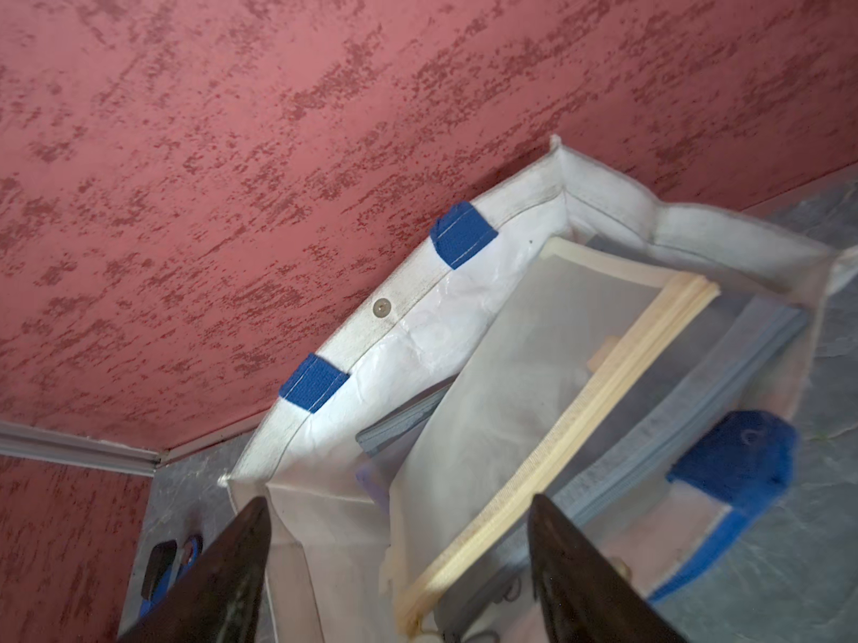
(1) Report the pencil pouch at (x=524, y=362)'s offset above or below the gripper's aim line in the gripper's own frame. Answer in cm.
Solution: Down 3.9 centimeters
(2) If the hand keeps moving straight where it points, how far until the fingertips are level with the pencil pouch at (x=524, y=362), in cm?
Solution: 12.9 centimeters
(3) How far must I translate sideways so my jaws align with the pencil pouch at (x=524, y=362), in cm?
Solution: Right 8.3 centimeters
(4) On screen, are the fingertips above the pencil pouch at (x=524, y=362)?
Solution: No
